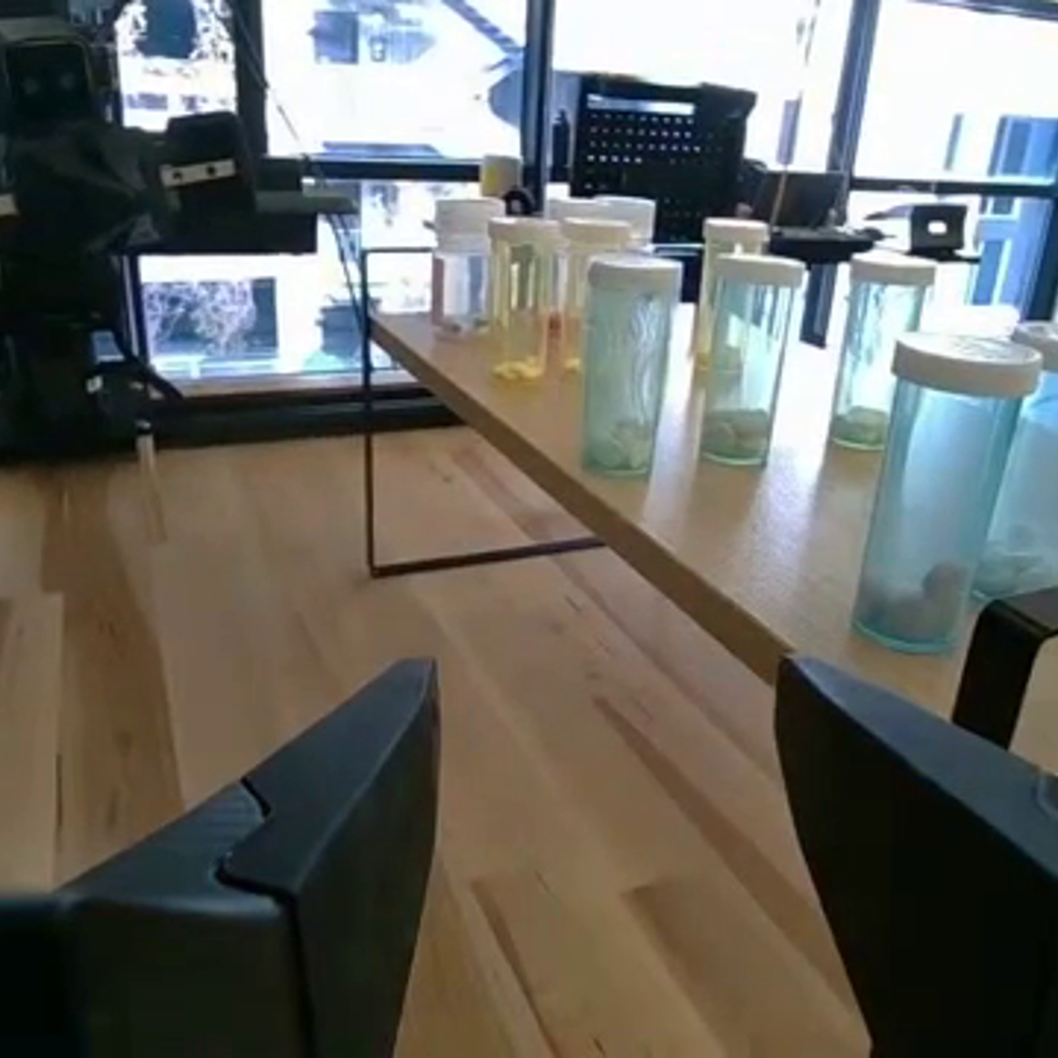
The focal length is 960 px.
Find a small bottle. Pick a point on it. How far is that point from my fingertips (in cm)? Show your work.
Where the fingertips would meet: at (625, 692), depth ≈ 10.9 cm
Small bottle: at (968, 377), depth ≈ 19.2 cm
Ahead = object depth − fingertip depth = 19.2 − 10.9 = 8.3 cm
Right of the fingertips ≈ 7.7 cm
Down from the fingertips ≈ -4.9 cm
Straight-line distance = √(ahead² + right² + down²) = √(8.3² + 7.7² + (-4.9)²) = 12.3 cm
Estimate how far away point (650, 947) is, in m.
0.314
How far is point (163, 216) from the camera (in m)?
0.527
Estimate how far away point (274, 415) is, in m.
0.760
